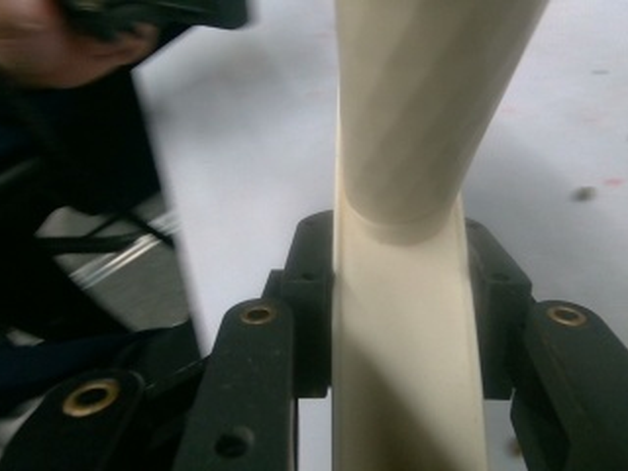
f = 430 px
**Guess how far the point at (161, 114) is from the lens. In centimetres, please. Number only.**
32.8

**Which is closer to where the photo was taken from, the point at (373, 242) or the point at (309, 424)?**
point at (373, 242)

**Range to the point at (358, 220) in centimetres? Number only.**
9.3

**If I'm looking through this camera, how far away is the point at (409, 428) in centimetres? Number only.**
7.1

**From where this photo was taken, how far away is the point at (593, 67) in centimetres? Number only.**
18.6

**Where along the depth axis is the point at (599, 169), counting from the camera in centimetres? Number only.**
16.0

